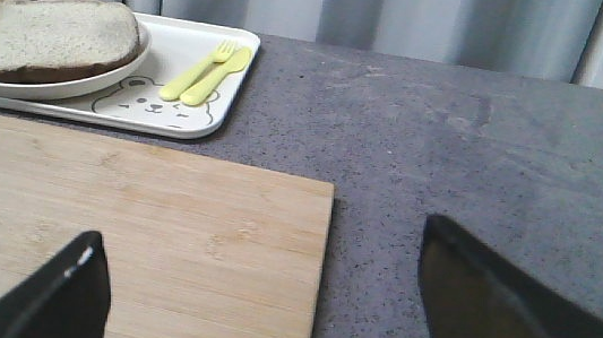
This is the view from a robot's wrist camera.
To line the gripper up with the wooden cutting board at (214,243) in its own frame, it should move 32 millimeters left and 133 millimeters down.
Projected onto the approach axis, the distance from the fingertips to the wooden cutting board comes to 206 millimeters.
